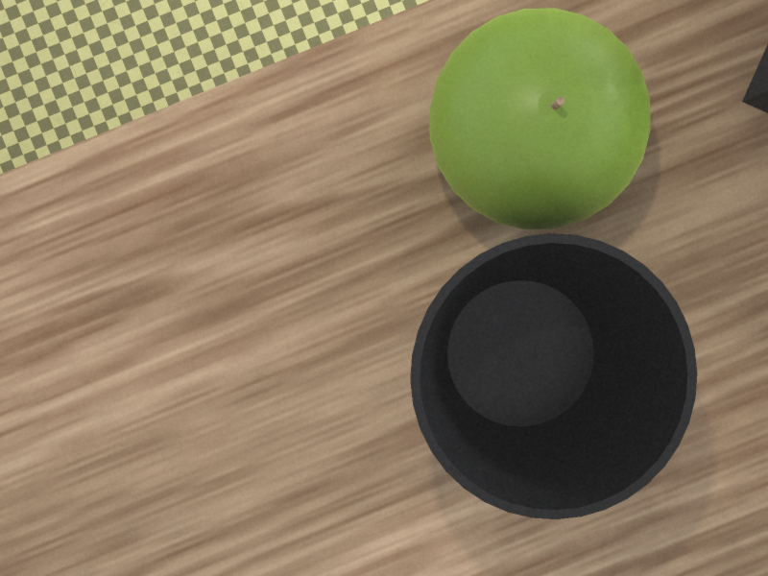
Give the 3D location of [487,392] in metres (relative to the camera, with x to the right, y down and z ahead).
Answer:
(0.040, 0.040, 0.399)

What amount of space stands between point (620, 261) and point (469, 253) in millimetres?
90

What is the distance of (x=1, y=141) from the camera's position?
3.491 ft

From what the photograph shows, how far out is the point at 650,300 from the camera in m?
0.330

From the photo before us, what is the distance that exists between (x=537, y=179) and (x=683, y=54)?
107 millimetres

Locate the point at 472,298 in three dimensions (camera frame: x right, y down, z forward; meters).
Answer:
(0.034, 0.004, 0.397)

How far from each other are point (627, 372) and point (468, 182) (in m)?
0.089

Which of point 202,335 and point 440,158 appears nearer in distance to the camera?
point 440,158

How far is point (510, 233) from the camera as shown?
0.401 metres

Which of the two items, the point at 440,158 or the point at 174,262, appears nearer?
the point at 440,158

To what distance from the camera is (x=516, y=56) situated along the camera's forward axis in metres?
0.333

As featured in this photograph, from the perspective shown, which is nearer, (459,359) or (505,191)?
(505,191)

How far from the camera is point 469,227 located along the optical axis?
1.316ft

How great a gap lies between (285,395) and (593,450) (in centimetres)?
12.1

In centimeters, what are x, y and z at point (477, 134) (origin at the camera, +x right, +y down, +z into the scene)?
(3.1, -5.0, 33.6)

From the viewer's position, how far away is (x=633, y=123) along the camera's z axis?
1.110 ft

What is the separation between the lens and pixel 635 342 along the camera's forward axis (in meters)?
0.358

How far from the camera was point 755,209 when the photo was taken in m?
0.401

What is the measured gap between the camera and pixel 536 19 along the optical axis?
34.0 cm

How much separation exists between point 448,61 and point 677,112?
0.102m
